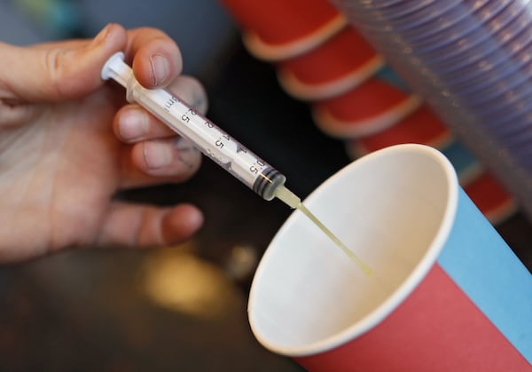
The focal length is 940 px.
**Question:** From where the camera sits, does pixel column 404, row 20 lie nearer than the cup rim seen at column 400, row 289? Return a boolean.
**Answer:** False

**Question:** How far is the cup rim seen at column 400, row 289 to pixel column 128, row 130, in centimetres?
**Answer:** Roughly 20.3 cm in a straight line.

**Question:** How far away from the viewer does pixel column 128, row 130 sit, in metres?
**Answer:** Its depth is about 0.468 m.

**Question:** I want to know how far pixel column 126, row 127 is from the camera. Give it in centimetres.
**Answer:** Pixel column 126, row 127 sits about 46.6 cm away.

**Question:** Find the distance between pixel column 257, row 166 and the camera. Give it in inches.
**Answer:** I'd say 16.3 in.

